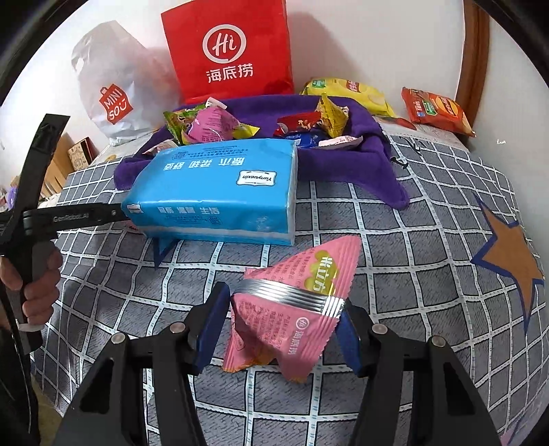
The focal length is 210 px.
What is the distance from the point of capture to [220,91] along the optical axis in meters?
0.34

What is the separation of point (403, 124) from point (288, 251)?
14.37 inches

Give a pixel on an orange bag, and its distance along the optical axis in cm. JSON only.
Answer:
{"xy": [435, 109], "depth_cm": 31.0}

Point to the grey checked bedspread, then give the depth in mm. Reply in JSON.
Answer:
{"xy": [428, 247], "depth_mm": 161}

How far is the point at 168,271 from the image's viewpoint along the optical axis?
0.557 feet

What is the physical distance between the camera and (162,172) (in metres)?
0.17

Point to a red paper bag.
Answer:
(229, 51)

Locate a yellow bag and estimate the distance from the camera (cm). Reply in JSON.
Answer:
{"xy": [350, 93], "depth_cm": 32.8}

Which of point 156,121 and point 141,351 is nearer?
point 141,351

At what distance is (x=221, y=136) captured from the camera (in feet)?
0.70

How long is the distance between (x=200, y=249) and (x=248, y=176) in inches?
3.17

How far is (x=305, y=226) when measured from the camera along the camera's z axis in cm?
19.0

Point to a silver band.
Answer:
[289, 297]

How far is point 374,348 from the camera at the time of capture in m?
0.07

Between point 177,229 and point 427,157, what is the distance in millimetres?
340

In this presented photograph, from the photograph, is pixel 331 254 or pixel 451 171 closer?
pixel 331 254

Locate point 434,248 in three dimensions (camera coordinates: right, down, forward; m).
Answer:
(0.146, 0.014, 0.159)

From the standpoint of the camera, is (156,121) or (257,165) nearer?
(257,165)

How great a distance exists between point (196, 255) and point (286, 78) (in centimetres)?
34.5

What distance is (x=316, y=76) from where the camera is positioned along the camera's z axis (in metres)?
0.39

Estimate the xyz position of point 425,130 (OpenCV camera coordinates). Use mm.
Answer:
(306, -216, 324)

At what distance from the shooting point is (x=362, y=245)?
171 mm
